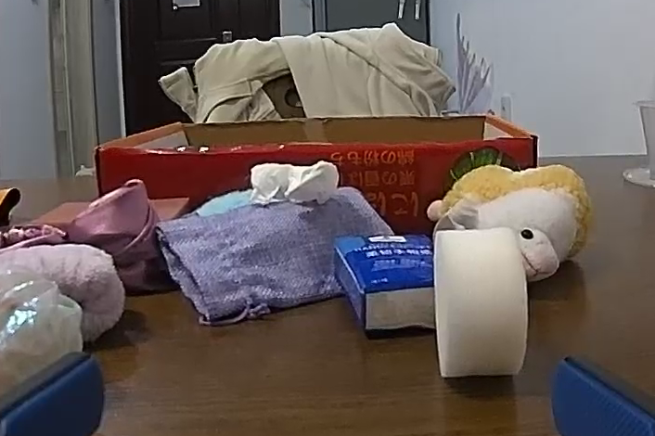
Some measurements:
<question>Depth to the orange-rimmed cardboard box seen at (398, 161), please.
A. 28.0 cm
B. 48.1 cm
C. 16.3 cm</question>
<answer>B</answer>
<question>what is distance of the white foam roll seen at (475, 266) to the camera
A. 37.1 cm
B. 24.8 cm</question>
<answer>B</answer>
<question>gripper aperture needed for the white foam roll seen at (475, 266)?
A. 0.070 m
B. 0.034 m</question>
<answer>B</answer>
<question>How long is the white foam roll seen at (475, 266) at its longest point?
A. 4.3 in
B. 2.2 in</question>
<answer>B</answer>
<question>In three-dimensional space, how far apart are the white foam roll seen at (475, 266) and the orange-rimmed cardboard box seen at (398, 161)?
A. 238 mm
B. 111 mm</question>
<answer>A</answer>
